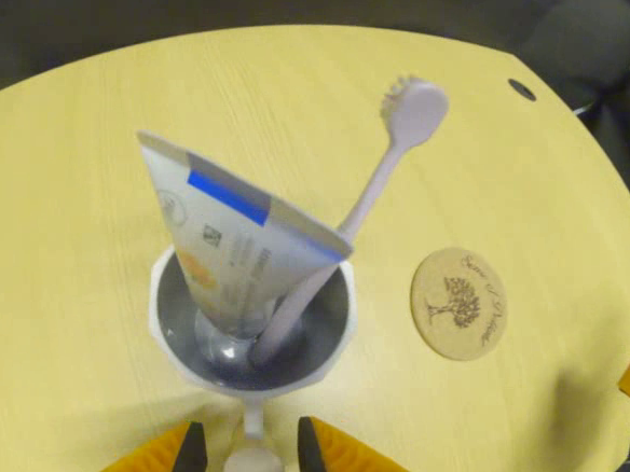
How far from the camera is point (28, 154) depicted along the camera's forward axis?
271 millimetres

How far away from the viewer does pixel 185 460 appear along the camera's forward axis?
9.3 centimetres

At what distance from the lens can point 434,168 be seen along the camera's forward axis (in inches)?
13.11

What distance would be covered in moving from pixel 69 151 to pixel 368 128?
31.2 cm

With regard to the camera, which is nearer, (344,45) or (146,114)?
(146,114)

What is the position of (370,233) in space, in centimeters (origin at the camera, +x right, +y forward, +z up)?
(4.7, 28.3, 0.3)

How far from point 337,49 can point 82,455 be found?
585mm

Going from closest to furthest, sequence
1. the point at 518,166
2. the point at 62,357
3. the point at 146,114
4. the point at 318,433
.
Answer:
1. the point at 318,433
2. the point at 62,357
3. the point at 146,114
4. the point at 518,166

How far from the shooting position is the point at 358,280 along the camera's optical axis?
0.262 meters

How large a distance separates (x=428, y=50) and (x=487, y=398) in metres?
0.551

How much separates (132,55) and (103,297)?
0.381 metres

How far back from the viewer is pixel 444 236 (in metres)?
0.297

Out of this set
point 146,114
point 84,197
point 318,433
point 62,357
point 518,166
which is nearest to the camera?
point 318,433

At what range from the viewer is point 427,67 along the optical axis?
432mm

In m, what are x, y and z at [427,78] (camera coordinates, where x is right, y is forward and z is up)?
(0.166, 0.416, 0.254)

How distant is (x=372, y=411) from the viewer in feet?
0.714

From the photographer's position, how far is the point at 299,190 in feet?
0.954

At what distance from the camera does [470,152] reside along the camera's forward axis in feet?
1.176

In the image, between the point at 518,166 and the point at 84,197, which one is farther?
the point at 518,166

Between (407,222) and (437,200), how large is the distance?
0.157 ft

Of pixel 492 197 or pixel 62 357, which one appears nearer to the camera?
pixel 62 357

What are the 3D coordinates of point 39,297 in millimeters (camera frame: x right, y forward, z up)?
(-225, 210, -51)

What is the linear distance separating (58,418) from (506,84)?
767 mm
